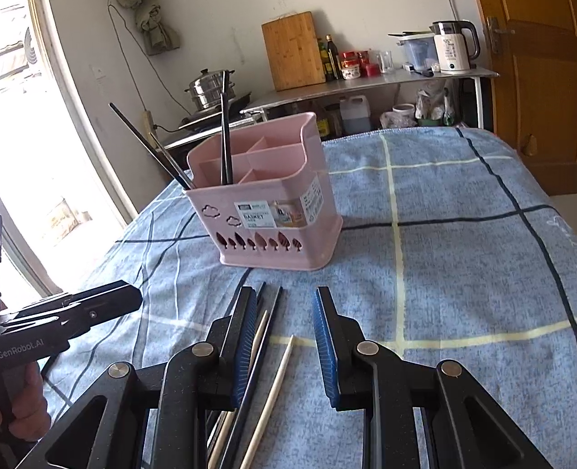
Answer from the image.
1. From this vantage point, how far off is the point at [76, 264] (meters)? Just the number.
2.21
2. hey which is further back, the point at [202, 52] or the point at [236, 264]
point at [202, 52]
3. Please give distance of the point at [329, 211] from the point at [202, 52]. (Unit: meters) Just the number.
1.73
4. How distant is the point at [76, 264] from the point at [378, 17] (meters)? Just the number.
3.22
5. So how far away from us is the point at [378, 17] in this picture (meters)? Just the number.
1.12
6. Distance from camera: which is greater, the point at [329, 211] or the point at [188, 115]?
point at [188, 115]
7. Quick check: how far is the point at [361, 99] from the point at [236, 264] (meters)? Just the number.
1.34
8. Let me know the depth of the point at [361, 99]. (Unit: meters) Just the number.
1.34
